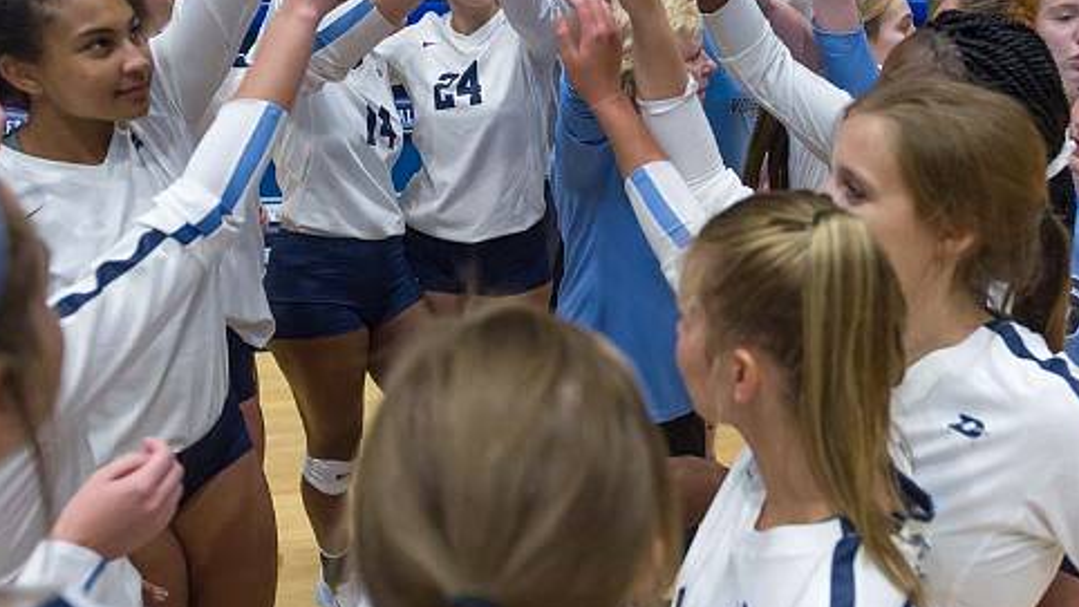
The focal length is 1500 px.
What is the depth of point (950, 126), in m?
1.70
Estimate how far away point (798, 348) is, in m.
1.53
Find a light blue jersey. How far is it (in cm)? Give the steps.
Pixel: (612, 258)
Opposite edges: (563, 83), (665, 419)
Span in the image = √((665 − 563)² + (419 − 83)²) = 351 px
Actual span ≈ 58.2 cm
Distance = focal length × actual span / span in the image = 1500 × 58.2 / 351 = 248.7 cm
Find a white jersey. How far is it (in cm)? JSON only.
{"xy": [175, 133], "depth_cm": 220.8}
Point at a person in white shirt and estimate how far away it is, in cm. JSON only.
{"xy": [354, 218], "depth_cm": 282.1}
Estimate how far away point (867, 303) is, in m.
1.51
